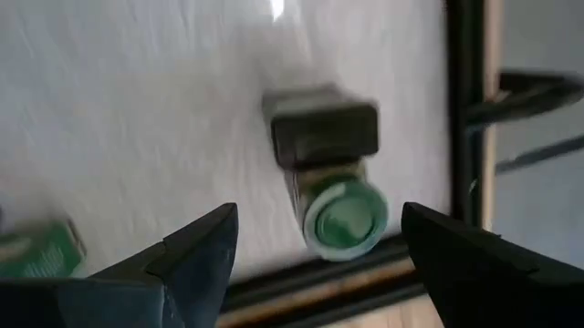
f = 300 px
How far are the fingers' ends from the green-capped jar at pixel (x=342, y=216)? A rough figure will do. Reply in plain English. Distance from the fingertips to the green-capped jar at pixel (x=342, y=216): 40 millimeters.
